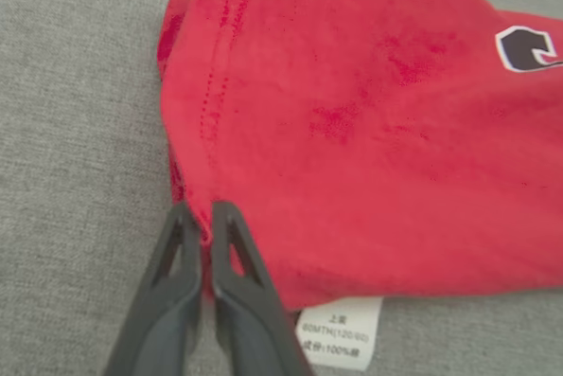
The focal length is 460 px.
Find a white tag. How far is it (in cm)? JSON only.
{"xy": [337, 324], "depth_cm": 14.6}
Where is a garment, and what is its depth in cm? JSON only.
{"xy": [455, 149], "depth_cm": 17.0}
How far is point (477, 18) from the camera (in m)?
0.197
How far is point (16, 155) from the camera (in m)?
0.148
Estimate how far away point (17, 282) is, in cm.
13.1
